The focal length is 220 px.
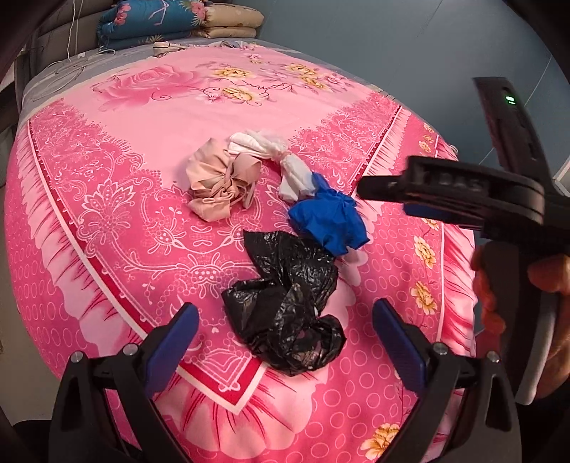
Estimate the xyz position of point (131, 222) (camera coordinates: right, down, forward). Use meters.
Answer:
(-0.140, -0.018, 0.164)

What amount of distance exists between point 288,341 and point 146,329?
10.2 cm

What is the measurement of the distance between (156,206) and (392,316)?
0.694 ft

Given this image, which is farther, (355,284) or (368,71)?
(368,71)

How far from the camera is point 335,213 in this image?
200mm

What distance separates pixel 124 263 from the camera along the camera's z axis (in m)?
0.144

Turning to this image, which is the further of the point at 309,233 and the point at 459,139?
the point at 459,139

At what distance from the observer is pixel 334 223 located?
195 millimetres

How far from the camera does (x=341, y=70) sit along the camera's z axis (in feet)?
3.750

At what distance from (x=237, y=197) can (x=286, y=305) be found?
0.121m

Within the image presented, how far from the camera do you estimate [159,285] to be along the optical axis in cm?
14.7

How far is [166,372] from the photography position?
7.4 cm

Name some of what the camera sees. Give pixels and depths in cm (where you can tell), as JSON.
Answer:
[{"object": "blue bag", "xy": [327, 220], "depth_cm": 19.7}, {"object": "white bag", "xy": [281, 160], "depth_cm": 25.3}, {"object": "cable", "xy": [53, 71]}, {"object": "beige bag", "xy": [221, 185], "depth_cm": 18.6}, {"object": "black bag", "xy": [285, 303], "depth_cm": 12.9}, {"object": "pink flowered bedspread", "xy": [142, 118], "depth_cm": 25.7}]

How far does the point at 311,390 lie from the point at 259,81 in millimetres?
623

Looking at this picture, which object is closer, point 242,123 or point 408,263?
point 408,263

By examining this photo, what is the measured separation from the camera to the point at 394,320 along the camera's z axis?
96 mm

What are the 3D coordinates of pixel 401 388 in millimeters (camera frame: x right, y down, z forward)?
(112, 140, 153)

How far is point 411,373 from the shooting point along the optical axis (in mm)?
68
